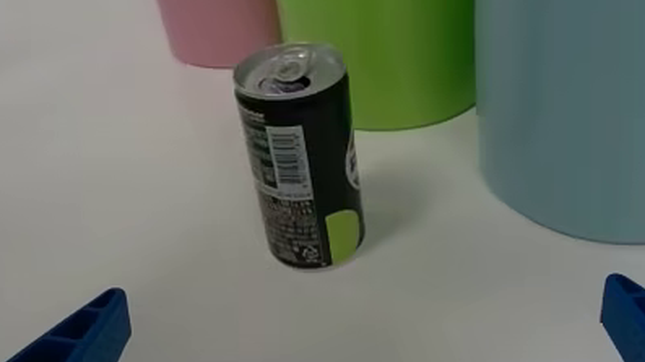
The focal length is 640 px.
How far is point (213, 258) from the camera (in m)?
0.337
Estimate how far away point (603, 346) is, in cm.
27.0
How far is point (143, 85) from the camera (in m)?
0.520
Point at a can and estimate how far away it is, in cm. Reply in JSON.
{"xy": [296, 120], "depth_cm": 27.4}
